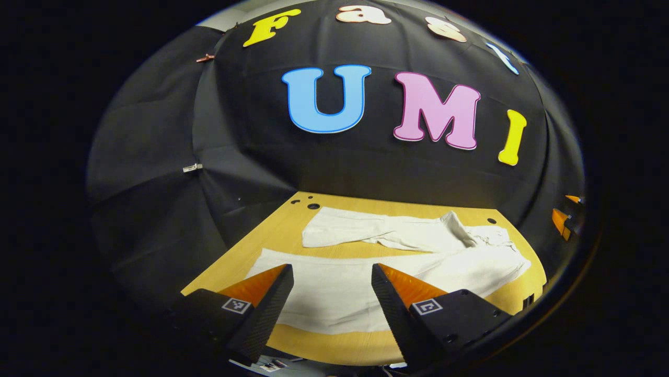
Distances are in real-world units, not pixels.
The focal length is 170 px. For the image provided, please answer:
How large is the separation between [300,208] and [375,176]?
33.9 centimetres

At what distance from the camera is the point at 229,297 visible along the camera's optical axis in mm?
72

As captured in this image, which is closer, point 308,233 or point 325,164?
point 308,233

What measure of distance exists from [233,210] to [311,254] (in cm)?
55.0

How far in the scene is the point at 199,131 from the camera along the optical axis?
1.718ft

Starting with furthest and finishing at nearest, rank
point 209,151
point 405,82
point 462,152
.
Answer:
point 209,151
point 462,152
point 405,82

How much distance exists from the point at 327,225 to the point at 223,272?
14.85 inches

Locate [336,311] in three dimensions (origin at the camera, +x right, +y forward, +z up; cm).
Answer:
(0.4, 25.3, -26.8)

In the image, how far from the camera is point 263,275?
0.120 m

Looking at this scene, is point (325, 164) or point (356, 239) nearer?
point (356, 239)

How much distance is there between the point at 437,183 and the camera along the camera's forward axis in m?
0.576

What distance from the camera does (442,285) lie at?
0.273 metres

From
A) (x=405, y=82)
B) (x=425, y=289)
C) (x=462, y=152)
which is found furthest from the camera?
(x=462, y=152)

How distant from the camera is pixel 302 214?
63.2 centimetres

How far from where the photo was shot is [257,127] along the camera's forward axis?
61.1 cm

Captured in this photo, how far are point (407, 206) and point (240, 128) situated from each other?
0.847 meters

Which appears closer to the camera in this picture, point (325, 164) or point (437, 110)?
point (437, 110)

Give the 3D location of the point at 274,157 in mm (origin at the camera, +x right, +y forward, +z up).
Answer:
(-267, 693, 176)

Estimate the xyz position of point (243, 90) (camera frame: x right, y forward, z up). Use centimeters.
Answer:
(-38.9, 50.8, 49.4)

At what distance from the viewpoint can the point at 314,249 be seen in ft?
1.470

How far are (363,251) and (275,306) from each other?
37.6 centimetres

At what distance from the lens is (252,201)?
78.2 centimetres

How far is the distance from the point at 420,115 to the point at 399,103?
0.267 feet
